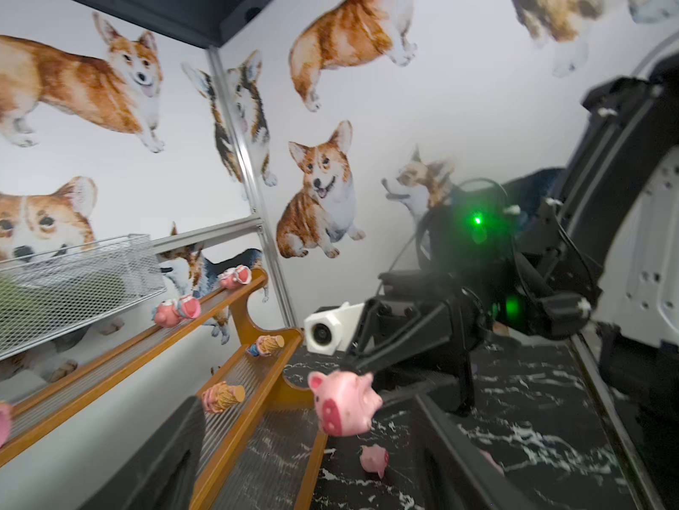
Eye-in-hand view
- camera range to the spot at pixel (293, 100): 804 mm
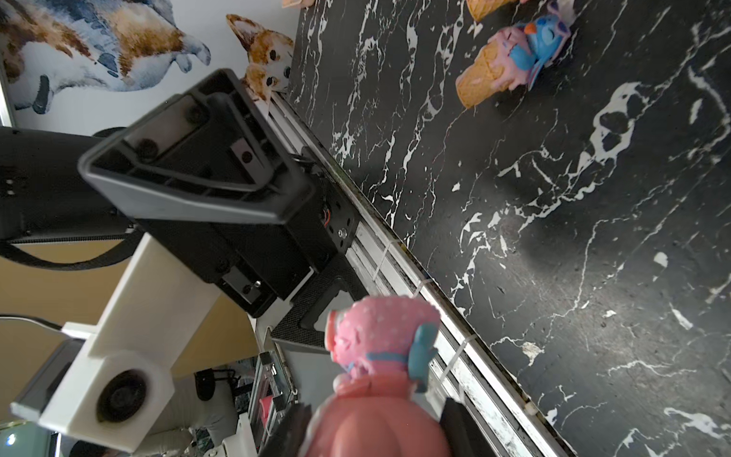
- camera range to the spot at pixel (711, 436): 157 mm
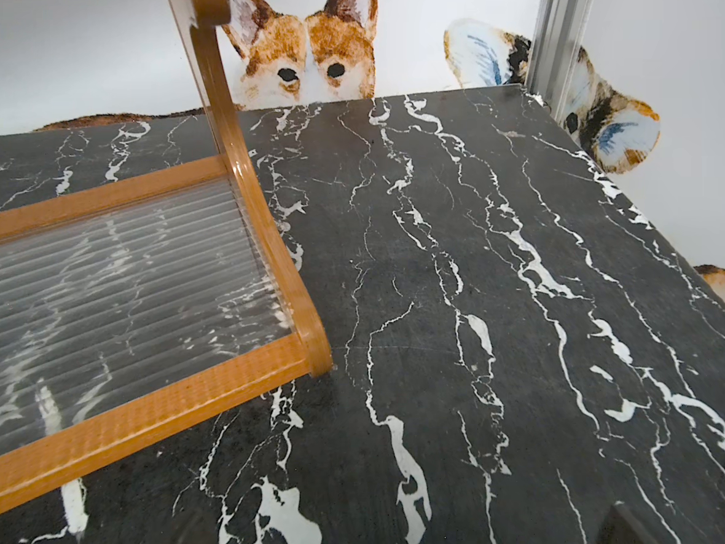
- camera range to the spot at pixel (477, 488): 169 mm
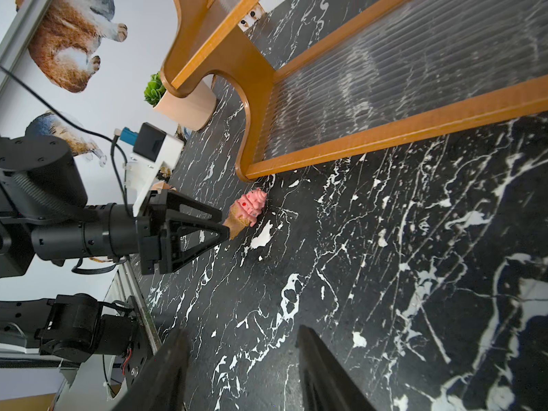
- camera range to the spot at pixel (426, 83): 230 mm
